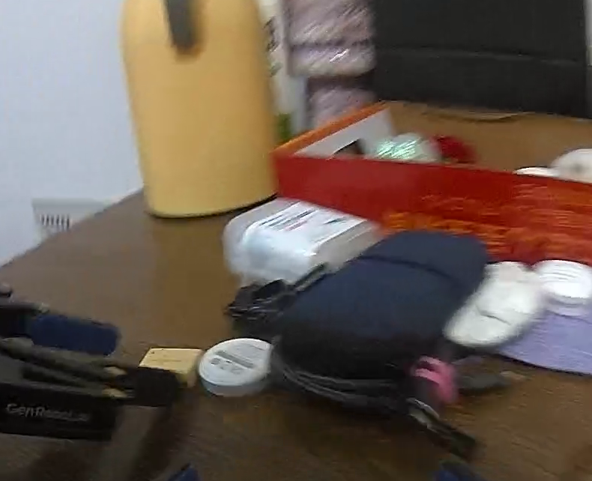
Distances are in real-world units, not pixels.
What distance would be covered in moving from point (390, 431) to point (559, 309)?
133 millimetres

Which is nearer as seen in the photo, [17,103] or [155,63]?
[155,63]

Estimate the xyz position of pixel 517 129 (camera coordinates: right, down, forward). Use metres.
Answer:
(0.217, -0.117, 0.521)

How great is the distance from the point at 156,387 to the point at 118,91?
90.4cm

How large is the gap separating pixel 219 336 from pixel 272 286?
0.139 ft

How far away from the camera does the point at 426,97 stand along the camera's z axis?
2.044ft

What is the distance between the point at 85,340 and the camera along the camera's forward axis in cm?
27.2

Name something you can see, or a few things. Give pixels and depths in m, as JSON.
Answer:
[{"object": "patterned vase", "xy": [320, 16], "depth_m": 0.637}]

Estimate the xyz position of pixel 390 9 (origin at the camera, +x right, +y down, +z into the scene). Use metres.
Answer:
(0.104, -0.272, 0.606)

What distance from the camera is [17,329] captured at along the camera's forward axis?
0.251 metres

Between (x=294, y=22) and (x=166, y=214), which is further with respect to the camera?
(x=294, y=22)

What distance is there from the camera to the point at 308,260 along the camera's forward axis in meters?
0.316

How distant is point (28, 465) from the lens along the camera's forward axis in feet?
0.762

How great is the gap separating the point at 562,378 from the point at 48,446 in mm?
257

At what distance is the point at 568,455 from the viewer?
0.200m

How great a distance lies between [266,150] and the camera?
52.1cm

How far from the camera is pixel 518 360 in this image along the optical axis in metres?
0.263

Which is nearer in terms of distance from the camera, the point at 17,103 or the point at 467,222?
the point at 467,222
